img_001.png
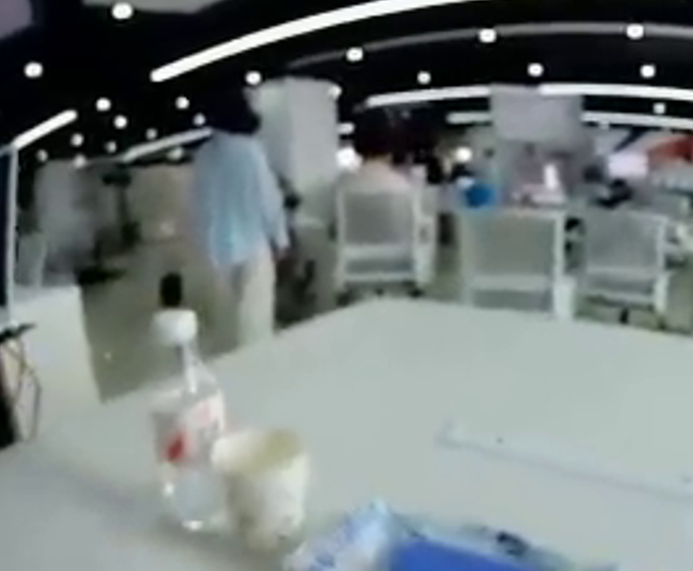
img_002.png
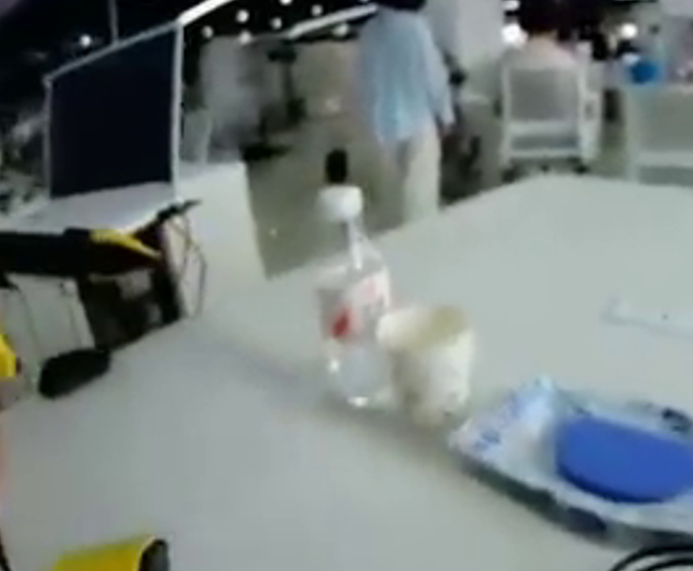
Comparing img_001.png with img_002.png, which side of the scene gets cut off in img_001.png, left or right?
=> left
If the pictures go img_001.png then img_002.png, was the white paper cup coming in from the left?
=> yes
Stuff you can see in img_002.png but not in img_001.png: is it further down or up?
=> down
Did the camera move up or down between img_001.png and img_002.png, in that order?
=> down
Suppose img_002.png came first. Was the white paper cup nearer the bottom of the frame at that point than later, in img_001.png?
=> no
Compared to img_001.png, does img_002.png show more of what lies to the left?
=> yes
